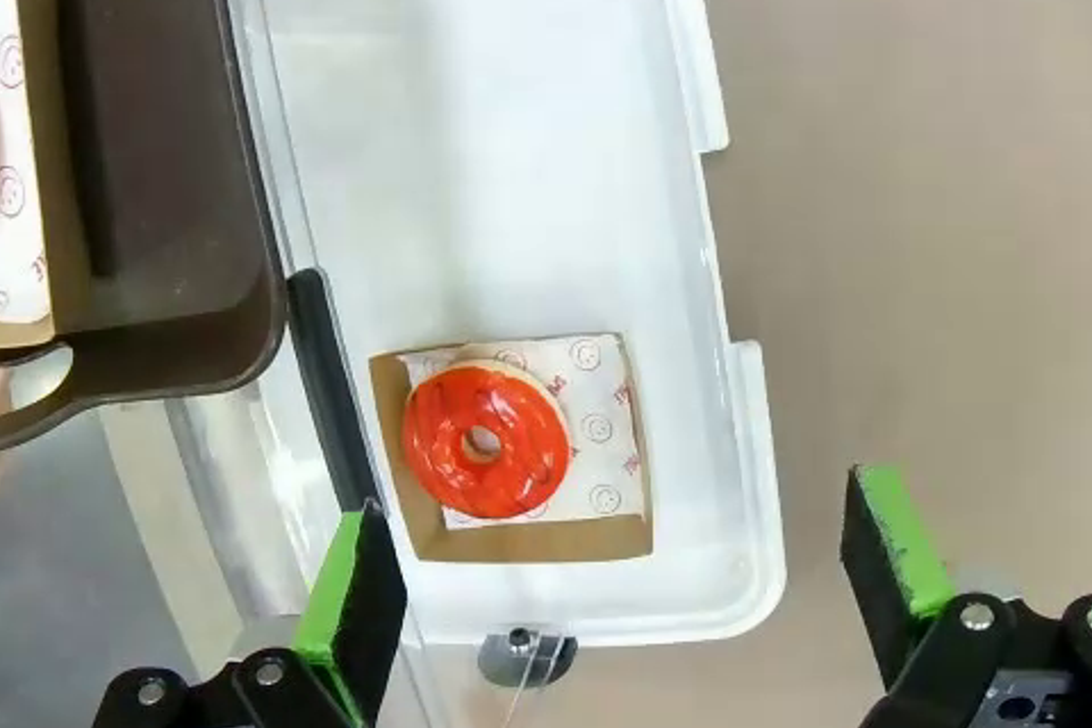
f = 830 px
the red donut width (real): 9 cm
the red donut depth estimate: 42 cm
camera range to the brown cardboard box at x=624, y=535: 43 cm
